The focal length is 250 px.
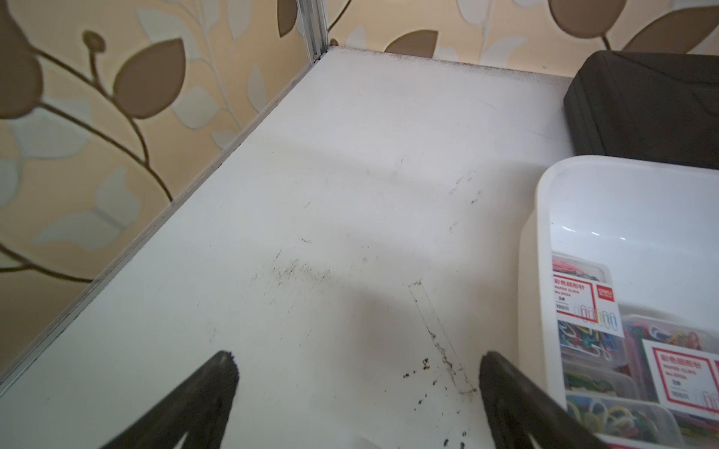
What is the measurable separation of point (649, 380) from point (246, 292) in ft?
0.973

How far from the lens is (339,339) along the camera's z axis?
0.206 meters

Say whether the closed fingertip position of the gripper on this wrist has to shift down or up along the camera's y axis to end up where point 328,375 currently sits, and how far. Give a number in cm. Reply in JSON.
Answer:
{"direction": "down", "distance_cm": 5.9}

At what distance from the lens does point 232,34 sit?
371 mm

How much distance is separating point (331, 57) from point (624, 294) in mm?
515

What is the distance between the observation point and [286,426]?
178 mm

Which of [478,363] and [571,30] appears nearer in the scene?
[478,363]

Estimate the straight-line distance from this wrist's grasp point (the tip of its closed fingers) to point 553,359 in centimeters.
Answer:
10.4

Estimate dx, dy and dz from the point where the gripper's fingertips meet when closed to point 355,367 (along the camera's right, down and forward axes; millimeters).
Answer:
(-2, 54, 99)

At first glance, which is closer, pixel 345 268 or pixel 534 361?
pixel 534 361

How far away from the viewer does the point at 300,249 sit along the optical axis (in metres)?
0.255

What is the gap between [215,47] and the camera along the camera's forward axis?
35.5 cm

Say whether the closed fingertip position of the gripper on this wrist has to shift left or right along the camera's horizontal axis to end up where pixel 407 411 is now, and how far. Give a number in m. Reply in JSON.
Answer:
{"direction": "right", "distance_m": 0.035}

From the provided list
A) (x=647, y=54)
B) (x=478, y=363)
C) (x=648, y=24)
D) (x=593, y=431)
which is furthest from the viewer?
(x=648, y=24)

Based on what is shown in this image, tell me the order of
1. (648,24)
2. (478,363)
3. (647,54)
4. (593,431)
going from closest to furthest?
(593,431) < (478,363) < (647,54) < (648,24)

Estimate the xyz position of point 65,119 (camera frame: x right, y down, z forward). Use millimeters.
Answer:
(-287, -96, 246)

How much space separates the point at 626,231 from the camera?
0.718 ft

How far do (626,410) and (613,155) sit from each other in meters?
0.195

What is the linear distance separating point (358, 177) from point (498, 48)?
0.336 metres

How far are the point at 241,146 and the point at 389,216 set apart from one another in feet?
0.766

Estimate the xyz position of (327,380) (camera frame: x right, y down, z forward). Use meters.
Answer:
(-0.024, 0.112, 0.191)

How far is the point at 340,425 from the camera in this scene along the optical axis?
17.6cm

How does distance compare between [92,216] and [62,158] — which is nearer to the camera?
[62,158]

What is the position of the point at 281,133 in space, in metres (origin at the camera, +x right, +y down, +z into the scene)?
(-0.110, -0.120, 0.358)

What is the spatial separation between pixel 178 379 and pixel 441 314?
0.718 feet

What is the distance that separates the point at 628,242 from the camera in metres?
0.223

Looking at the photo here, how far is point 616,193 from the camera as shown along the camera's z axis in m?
0.201
